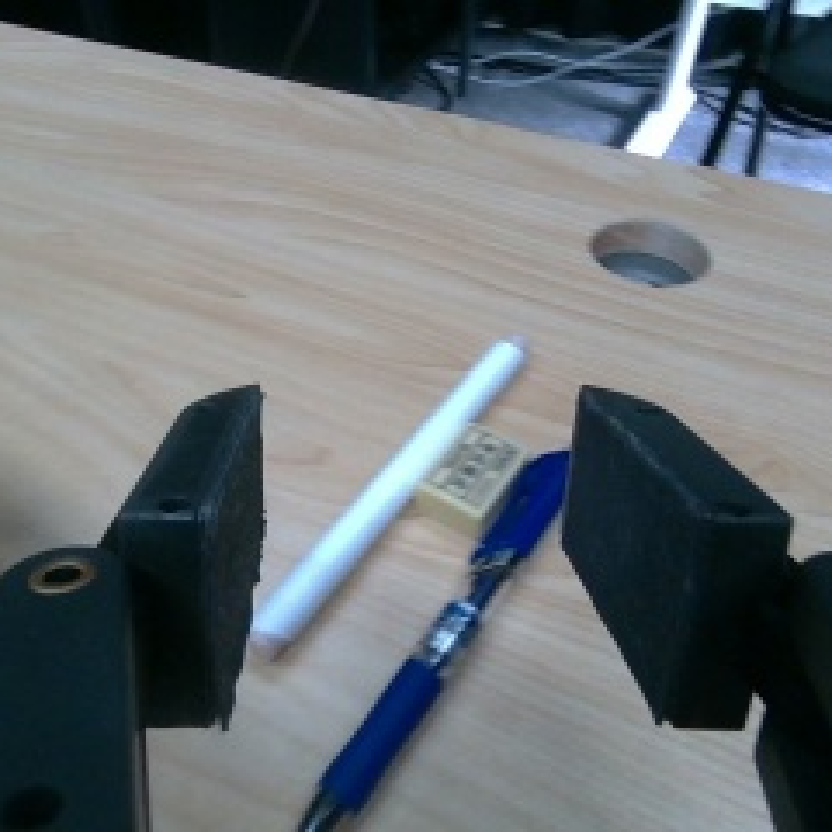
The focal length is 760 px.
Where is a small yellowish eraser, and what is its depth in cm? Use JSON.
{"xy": [462, 490], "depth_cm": 22.4}
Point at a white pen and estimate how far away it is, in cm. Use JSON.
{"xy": [320, 573], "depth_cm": 20.8}
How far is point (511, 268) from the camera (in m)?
0.320
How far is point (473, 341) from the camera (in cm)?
28.8
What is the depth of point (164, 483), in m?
0.078
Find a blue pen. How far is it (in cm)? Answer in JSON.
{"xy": [535, 500], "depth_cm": 22.4}
